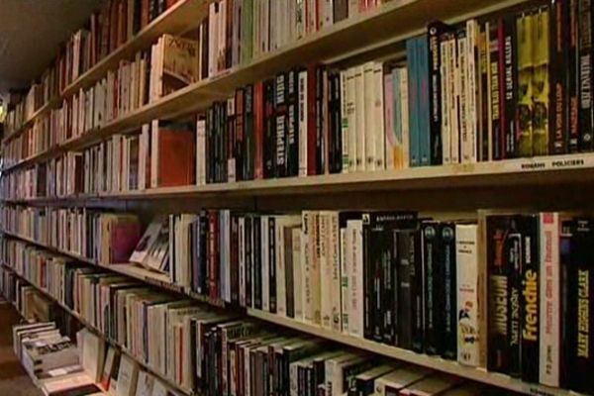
- How long would a straight line from the red book spine at pixel (502, 88) to the blue book spine at pixel (423, 102) be?
A: 0.143m
B: 0.086m
- A
- What is the depth value of the thick hardcover book at pixel (582, 306)?
A: 0.651m
B: 0.243m
C: 1.066m
D: 0.398m
- C
- What is the distance between the camera and the white book spine at pixel (550, 298)?
A: 1.651m
B: 1.094m
- B
- What's the range from the camera to the point at (412, 313)?
A: 2.325m
B: 1.269m
- B
- What depth does the camera see the blue book spine at pixel (423, 102) at?
A: 2.567m
B: 1.248m
- B
- What depth would a depth sensor at the camera report for the red book spine at pixel (502, 88)?
A: 10.091m
B: 1.143m
C: 4.882m
D: 2.362m
- B
- I'd like the distance from the camera to the point at (501, 39).
A: 1.143m
B: 2.040m
- A
- What's the depth of the point at (482, 149) in this frame?
A: 0.588m
B: 1.171m
C: 4.642m
D: 2.332m
- B
